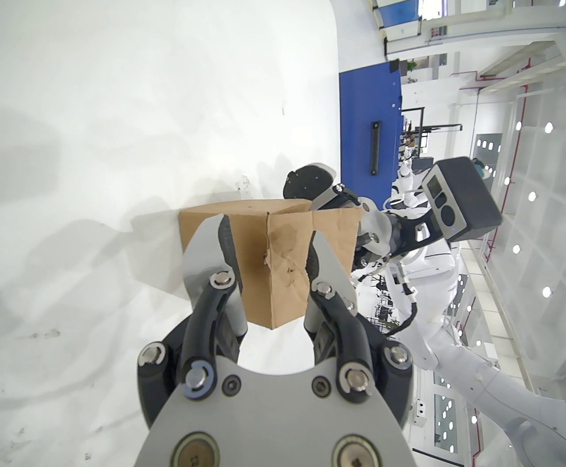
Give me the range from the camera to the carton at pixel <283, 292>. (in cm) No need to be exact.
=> 15
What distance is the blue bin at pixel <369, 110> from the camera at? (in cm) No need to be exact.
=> 53
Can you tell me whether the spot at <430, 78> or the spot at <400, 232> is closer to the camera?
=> spot at <400, 232>
